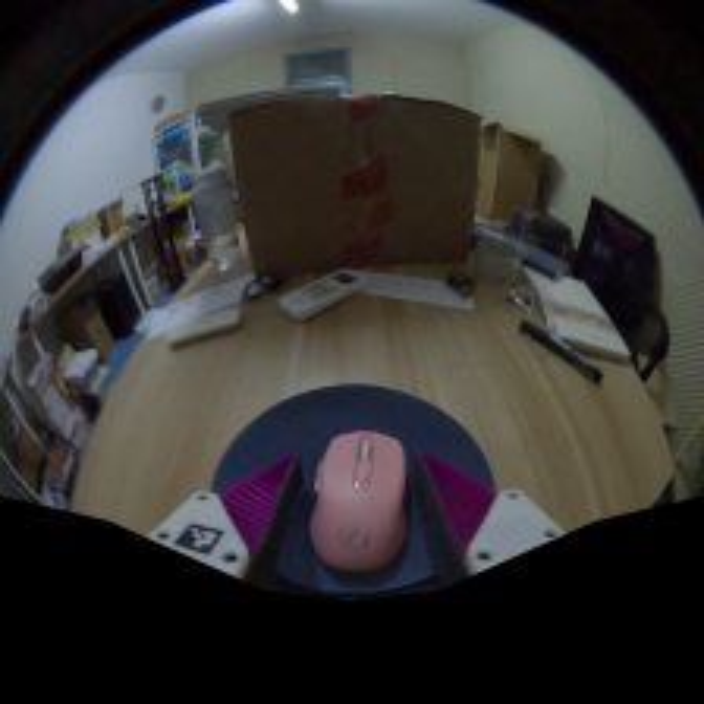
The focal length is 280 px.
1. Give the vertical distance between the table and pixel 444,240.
Approx. 46 mm.
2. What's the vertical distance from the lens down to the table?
Approx. 210 mm.
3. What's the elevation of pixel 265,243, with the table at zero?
Approx. 70 mm.
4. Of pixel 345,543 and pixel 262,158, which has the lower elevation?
Pixel 345,543.
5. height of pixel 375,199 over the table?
Approx. 126 mm.
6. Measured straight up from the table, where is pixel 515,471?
Approx. 0 mm.
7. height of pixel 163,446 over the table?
Approx. 0 mm.
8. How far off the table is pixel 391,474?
Approx. 36 mm.
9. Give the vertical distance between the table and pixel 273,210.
Approx. 126 mm.
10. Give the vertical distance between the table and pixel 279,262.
Approx. 30 mm.
